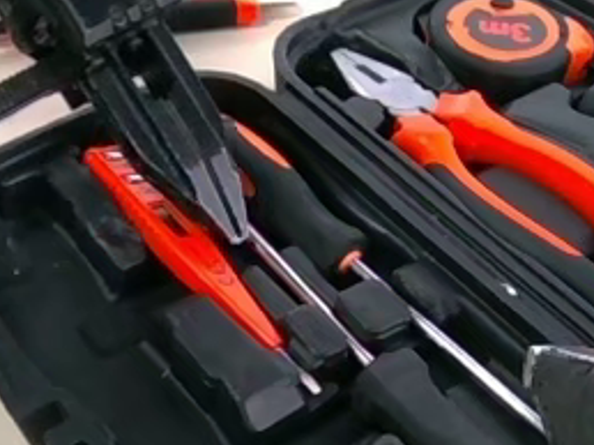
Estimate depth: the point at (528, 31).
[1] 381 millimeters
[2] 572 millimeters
1
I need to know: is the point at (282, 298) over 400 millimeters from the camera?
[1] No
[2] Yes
1
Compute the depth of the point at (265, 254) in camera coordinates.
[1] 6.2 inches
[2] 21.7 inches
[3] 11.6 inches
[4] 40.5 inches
3
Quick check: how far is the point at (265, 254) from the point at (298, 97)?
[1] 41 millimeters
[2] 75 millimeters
2
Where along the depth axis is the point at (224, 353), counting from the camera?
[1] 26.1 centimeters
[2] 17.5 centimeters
1
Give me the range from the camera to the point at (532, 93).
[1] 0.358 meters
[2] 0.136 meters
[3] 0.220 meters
1
